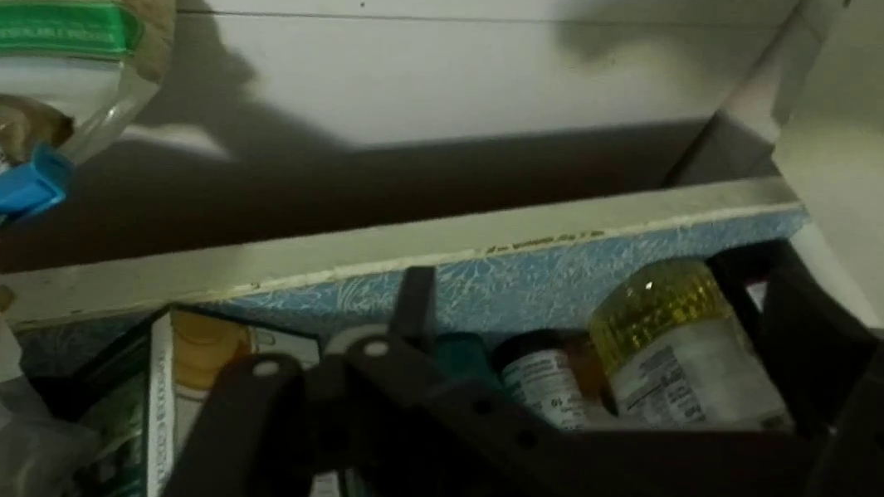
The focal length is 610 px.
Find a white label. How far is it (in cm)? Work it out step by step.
Position in the image: (694, 379)
Endpoints: (615, 373), (763, 372)
Size in the image = √((763 − 615)² + (373 − 372)²) = 148 px
Real size ≈ 8.2 cm
Distance from the camera = focal length × real size / size in the image = 610 × 8.2 / 148 = 33.8 cm
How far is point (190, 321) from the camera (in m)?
0.242
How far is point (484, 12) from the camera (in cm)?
29.2
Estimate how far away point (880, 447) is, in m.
0.082
